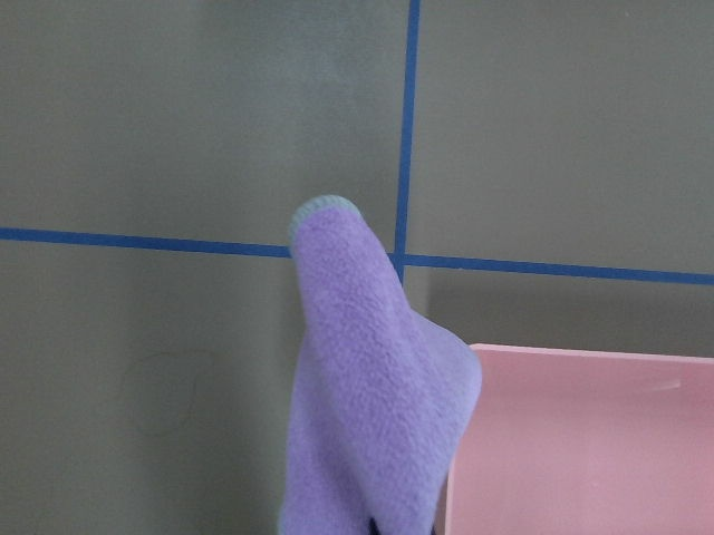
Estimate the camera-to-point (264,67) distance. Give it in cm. Around 46.6 cm
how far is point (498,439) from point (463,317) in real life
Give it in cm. Around 11.2 cm
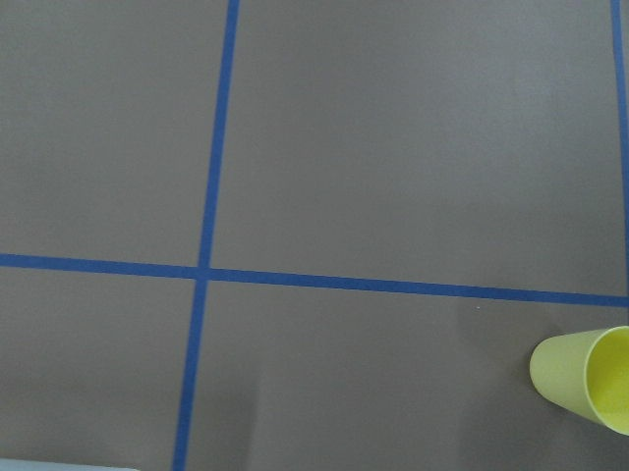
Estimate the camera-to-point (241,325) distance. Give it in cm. Around 35.6 cm
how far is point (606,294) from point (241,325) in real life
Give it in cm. Around 32.5 cm
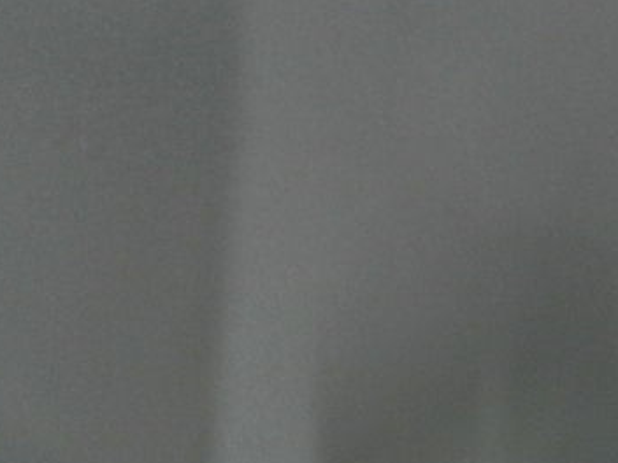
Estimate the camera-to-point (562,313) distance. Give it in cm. Around 15.5 cm
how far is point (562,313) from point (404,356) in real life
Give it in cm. Around 3.2 cm
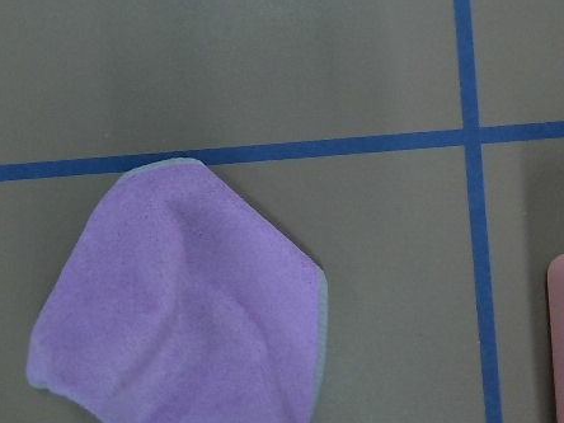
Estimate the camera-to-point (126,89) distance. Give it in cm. Around 36.0 cm
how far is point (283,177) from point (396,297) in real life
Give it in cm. Around 10.1 cm
